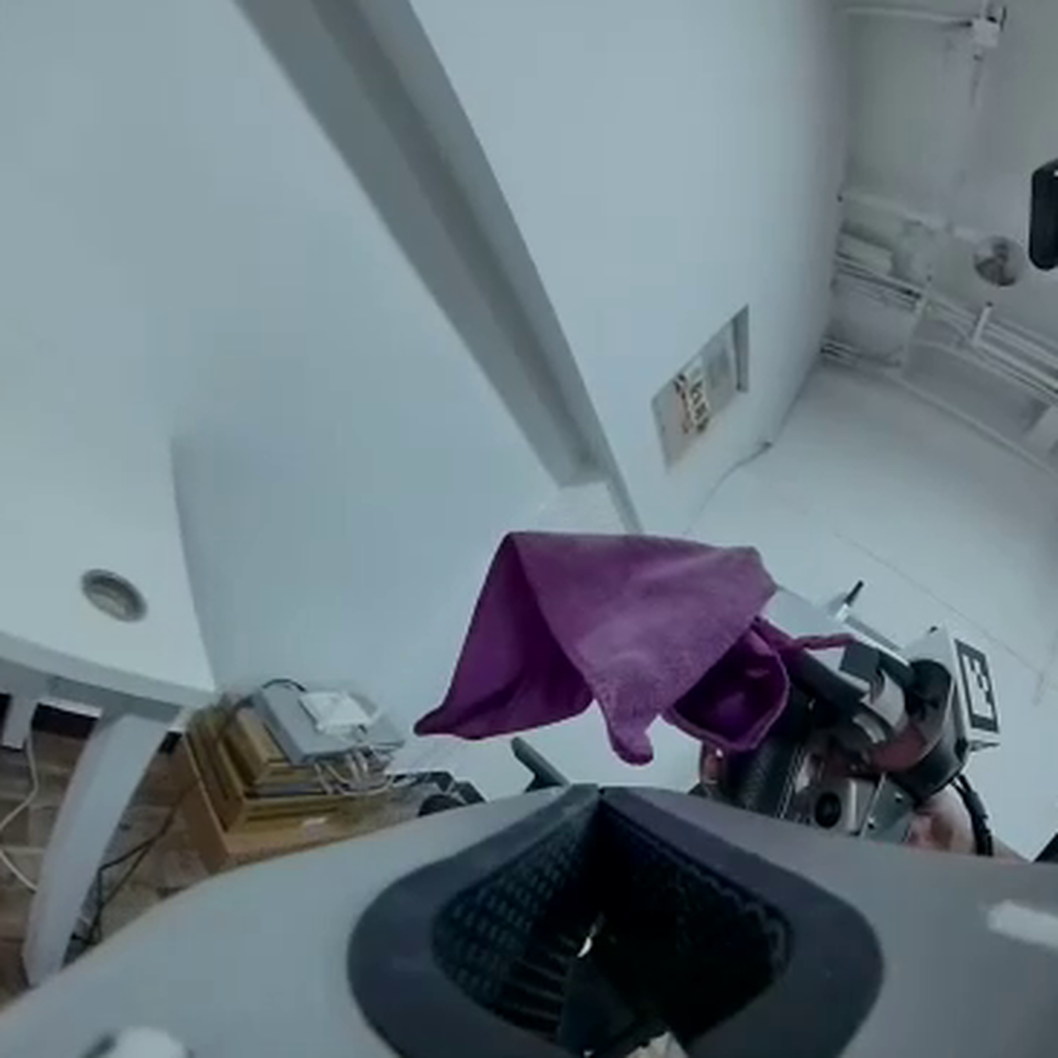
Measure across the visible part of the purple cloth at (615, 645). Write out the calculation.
Physical span: about 13.9 cm
Endpoints: (471, 627), (783, 668)
Span in pixels = sqrt((783 - 471)^2 + (668 - 627)^2) = 315 px
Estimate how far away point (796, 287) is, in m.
1.505
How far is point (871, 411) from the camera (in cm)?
200.9
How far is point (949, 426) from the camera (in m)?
1.848
